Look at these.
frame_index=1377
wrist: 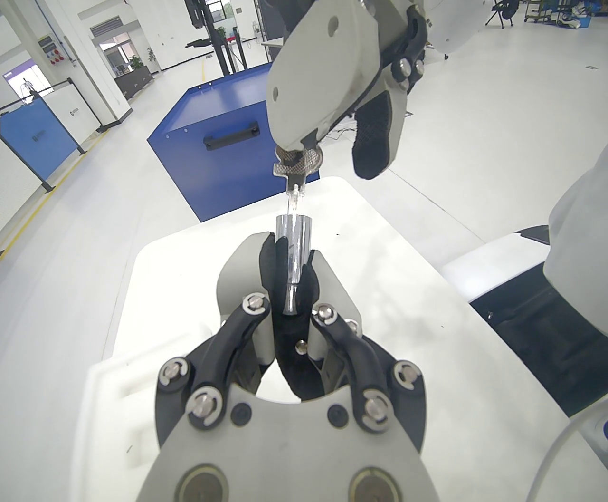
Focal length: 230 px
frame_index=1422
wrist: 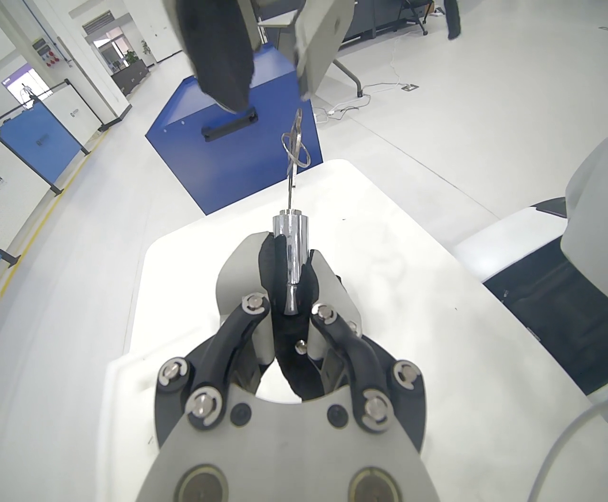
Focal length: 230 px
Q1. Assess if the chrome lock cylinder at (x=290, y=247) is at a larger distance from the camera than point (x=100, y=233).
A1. No

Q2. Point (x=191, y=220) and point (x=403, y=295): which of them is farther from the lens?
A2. Point (x=191, y=220) is more distant.

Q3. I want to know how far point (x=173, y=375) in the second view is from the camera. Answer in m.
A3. I'd estimate 0.07 m.

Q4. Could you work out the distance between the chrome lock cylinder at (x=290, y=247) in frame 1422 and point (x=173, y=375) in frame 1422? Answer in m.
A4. About 0.07 m apart.

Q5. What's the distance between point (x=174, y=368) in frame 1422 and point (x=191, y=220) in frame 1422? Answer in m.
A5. Roughly 1.85 m in a straight line.

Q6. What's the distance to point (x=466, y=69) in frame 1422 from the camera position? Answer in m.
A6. Depth: 2.03 m.

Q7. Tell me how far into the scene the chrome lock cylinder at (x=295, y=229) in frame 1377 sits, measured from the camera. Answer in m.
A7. Estimated at 0.12 m.

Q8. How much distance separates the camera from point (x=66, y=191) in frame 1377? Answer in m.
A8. Looks like 2.90 m.

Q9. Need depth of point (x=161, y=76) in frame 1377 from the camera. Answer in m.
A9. Close to 5.82 m.

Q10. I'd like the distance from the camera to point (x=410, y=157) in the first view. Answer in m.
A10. Roughly 1.71 m from the viewpoint.

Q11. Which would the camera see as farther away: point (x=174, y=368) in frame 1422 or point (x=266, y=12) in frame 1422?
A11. Farther: point (x=266, y=12) in frame 1422

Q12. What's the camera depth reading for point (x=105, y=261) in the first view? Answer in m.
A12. 1.66 m or so.

